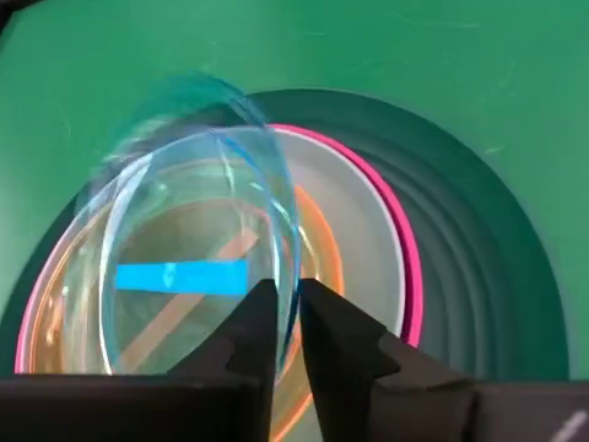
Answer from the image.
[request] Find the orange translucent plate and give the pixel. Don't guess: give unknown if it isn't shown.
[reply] [54, 330]
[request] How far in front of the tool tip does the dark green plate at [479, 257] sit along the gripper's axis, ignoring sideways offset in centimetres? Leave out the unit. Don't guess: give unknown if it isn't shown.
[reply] 5.0
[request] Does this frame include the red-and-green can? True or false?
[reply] false
